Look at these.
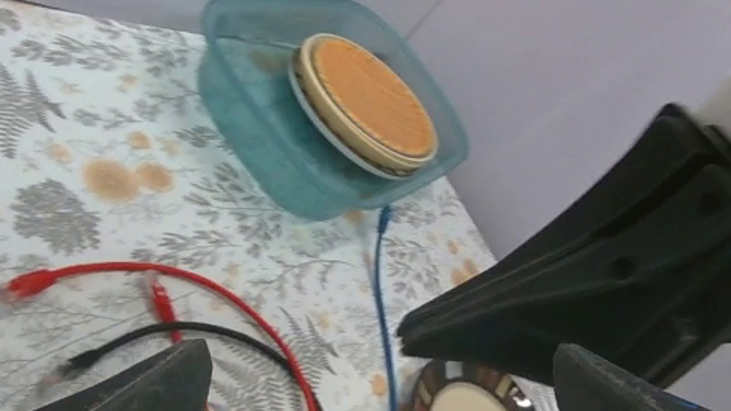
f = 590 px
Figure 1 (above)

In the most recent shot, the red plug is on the left.
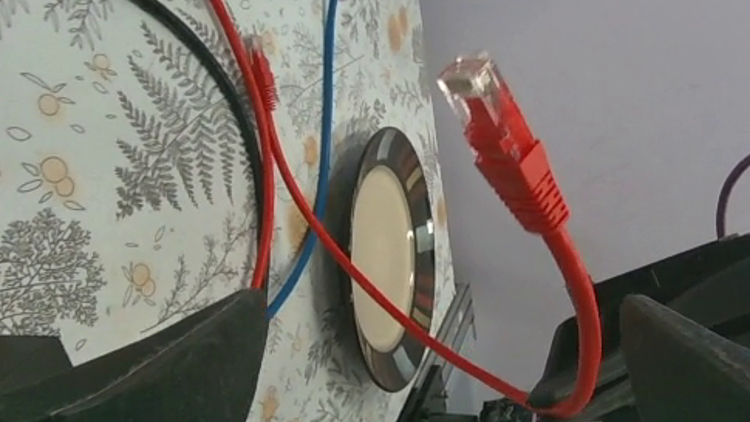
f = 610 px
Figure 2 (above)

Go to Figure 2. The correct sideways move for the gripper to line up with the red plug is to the right.
